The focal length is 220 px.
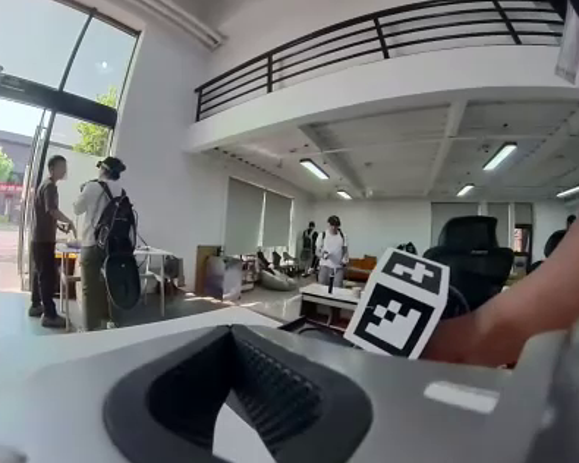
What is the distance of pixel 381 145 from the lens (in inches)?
127.25

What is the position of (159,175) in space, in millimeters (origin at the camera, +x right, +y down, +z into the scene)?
(-1952, -868, 2900)

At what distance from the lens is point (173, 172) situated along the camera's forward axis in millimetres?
3124

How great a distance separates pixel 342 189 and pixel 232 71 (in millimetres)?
3767

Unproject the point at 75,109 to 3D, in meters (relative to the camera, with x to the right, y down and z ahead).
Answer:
(-2.704, -1.637, 1.776)

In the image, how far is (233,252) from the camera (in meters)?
4.716

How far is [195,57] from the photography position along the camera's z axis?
3184 mm

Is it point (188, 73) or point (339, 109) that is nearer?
point (339, 109)

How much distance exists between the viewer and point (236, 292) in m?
3.971

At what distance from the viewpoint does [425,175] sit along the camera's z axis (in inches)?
174.76

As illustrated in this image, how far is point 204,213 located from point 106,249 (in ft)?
8.666

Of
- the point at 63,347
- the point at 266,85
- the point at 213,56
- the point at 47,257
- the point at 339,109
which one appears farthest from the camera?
the point at 213,56

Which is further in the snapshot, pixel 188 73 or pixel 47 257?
pixel 188 73

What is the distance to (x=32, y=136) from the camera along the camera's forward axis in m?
1.385

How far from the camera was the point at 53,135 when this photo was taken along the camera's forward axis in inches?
64.14

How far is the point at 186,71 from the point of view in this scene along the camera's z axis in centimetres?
307.1

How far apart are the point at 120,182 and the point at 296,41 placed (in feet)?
10.066

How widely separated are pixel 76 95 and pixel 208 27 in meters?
2.610

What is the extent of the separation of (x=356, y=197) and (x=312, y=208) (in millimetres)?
1231

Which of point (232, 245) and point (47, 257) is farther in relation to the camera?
point (232, 245)

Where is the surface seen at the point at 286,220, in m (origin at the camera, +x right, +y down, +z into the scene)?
(-0.079, -0.319, 6.499)

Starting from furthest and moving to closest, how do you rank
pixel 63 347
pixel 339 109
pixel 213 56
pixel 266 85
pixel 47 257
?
pixel 213 56 > pixel 266 85 > pixel 339 109 > pixel 47 257 > pixel 63 347

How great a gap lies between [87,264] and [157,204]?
189.4 centimetres
